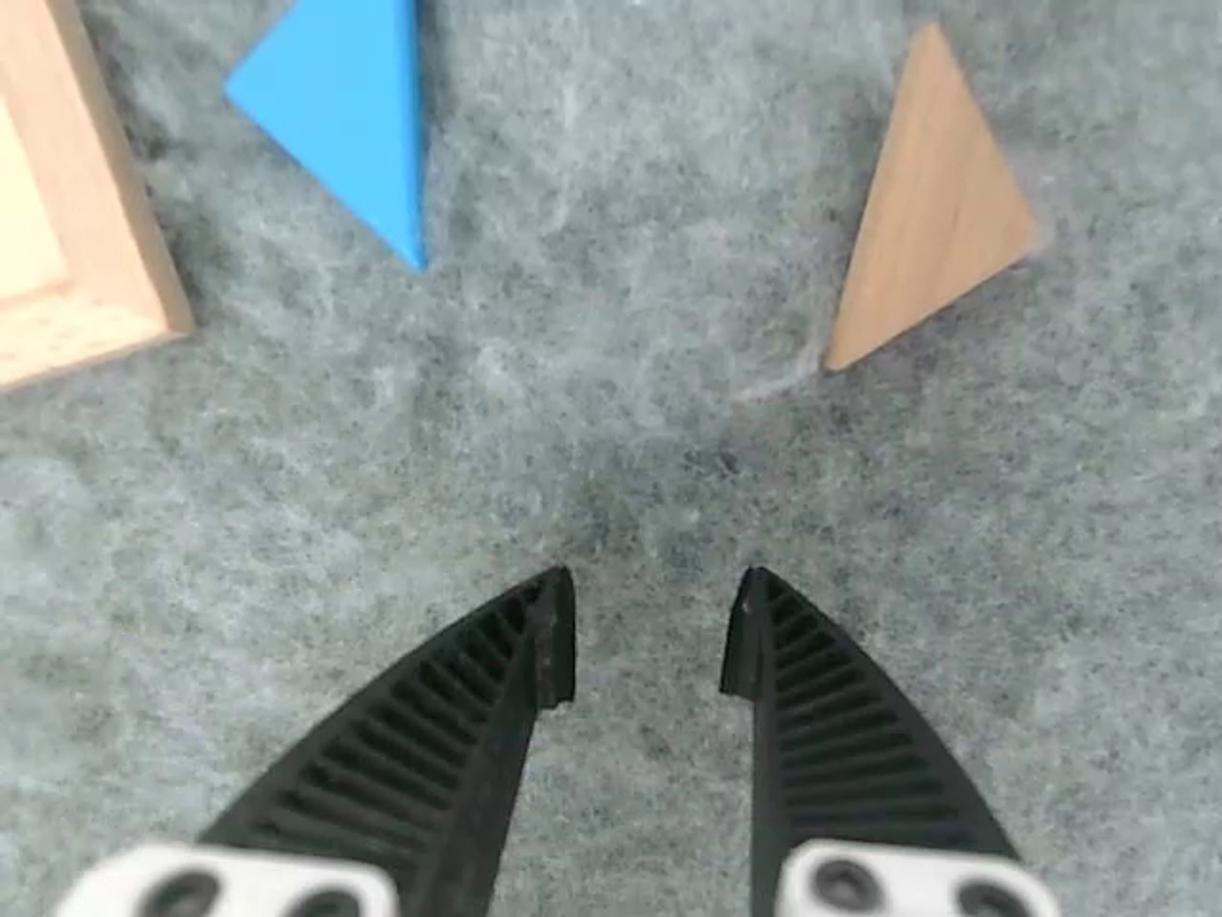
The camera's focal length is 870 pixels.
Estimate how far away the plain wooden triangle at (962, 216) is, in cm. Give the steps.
Physical size ≈ 2.5 cm
Opposite edges: (870, 192), (1037, 237)
Apparent size = sqrt((1037 - 870)^2 + (237 - 192)^2) = 173 px
Distance from the camera = focal length * physical size / apparent size = 870 * 2.5 / 173 = 12.6 cm
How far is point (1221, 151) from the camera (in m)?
0.134
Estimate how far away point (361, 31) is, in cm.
11.5
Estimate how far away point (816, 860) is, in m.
0.068
